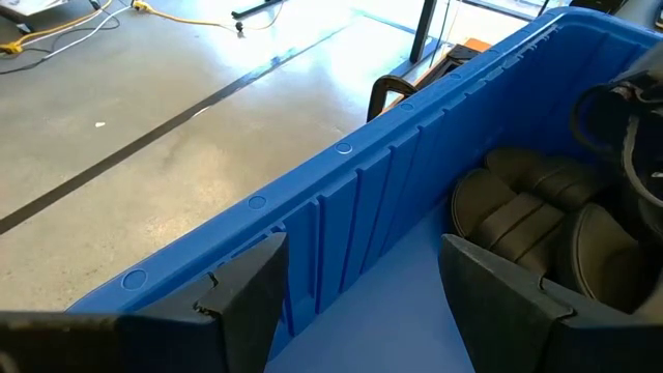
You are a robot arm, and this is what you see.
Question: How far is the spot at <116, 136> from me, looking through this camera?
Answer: 1708 mm

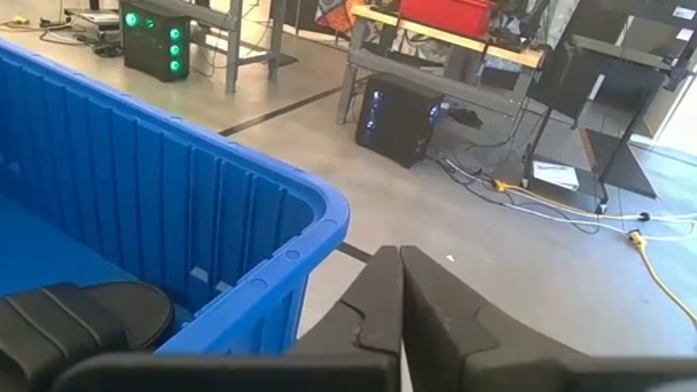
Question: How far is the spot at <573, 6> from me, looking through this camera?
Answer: 2702 mm

